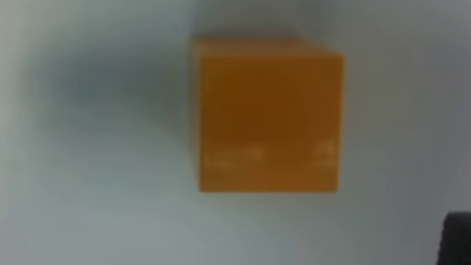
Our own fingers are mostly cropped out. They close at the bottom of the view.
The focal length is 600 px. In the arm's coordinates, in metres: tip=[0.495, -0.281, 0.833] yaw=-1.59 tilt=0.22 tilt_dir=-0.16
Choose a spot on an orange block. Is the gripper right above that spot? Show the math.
Orange block: pixel (265, 95)
Going straight down, the gripper lands at: (164, 150)
Offset right in the picture ~ 0.027 m
Offset up in the picture ~ 0.025 m
Picture right, in the arm's axes = (cos(yaw), sin(yaw)) = (cos(-1.59), sin(-1.59)) = (-0.019, -1.000)
Picture up, in the arm's axes = (-sin(yaw), cos(yaw)) = (1.000, -0.019)
Move = offset right * picture right + offset up * picture up = 0.027 * (-0.019, -1.000) + 0.025 * (1.000, -0.019) = (0.024, -0.027) m
New position = tip + move = (0.495, -0.281) + (0.024, -0.027) = (0.519, -0.308) m
Length of the move = sqrt(0.024**2 + (-0.027)**2) = 0.036 m
Lined up (within 0.02 m)? 0.036 >= 0.02, so no
